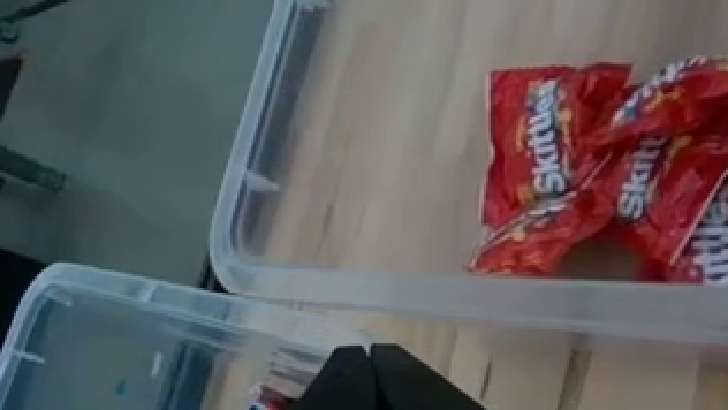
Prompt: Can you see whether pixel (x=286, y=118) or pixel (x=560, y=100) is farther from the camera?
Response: pixel (x=286, y=118)

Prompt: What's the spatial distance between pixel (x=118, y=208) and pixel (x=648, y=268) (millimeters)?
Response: 2167

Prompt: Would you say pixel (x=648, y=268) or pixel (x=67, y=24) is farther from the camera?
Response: pixel (x=67, y=24)

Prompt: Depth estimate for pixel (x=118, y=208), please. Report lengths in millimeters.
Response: 2296

